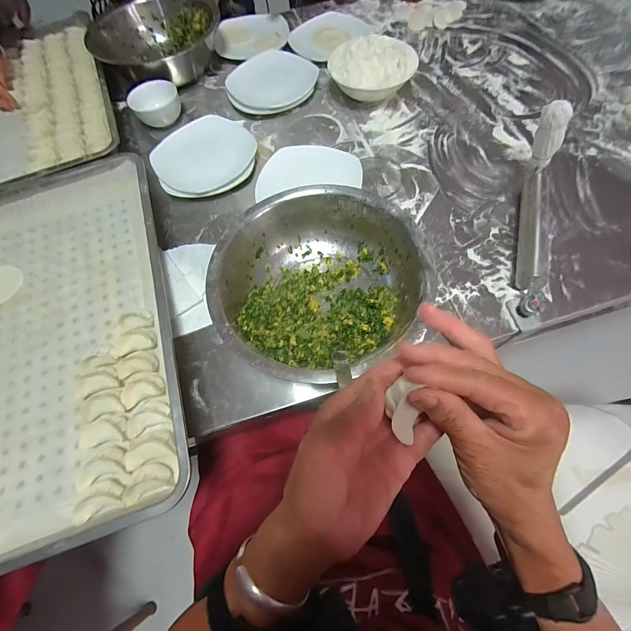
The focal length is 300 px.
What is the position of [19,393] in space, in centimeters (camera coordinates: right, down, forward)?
(-42.8, 11.5, 44.9)

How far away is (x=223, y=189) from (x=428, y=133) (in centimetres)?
41.2

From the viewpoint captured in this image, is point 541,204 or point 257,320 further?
point 541,204

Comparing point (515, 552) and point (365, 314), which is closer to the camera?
point (515, 552)

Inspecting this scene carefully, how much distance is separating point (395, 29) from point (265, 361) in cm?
90.6

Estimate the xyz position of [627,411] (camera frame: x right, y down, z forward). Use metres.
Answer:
(0.521, 0.162, 0.490)

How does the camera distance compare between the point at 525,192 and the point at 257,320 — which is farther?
the point at 525,192

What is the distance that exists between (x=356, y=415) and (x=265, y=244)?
14.21 inches

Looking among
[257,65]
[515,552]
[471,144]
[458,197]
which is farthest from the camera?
[257,65]

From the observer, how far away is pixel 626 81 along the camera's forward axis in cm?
63.5

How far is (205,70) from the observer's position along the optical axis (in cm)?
74.7

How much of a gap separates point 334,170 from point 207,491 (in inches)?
22.63

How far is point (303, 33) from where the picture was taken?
2.525 feet

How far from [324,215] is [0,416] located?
546mm

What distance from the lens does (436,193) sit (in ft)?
1.763

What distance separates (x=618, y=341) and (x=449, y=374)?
4.654ft

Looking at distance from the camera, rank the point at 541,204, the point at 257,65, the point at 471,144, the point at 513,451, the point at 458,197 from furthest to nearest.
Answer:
the point at 257,65, the point at 471,144, the point at 458,197, the point at 541,204, the point at 513,451

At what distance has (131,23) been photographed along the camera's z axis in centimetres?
75.7

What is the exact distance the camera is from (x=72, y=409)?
1.392 feet

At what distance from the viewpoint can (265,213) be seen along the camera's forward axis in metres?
0.451

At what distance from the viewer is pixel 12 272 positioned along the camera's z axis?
537 mm

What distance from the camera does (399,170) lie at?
568 mm

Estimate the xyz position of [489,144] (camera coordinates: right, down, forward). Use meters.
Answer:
(0.330, -0.322, 0.580)
